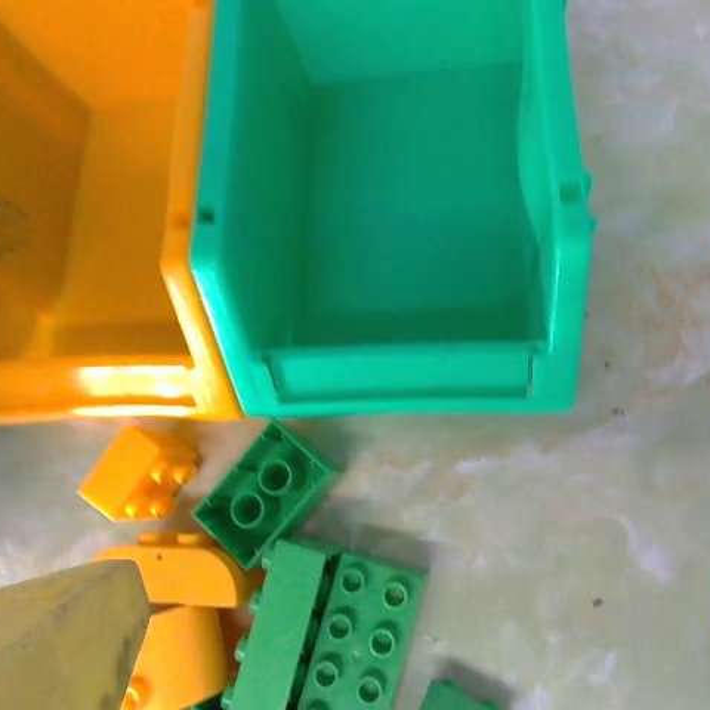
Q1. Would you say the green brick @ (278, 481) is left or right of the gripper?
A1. left

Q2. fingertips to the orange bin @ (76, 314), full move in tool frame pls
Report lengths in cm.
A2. 16.4 to the left, 2.3 down and 18.3 forward

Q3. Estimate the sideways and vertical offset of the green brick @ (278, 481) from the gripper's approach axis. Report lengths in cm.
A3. 5.6 to the left and 6.6 down

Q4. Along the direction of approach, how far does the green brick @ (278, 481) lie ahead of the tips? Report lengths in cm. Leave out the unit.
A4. 11.3

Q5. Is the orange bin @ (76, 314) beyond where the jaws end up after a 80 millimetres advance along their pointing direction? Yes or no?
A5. Yes

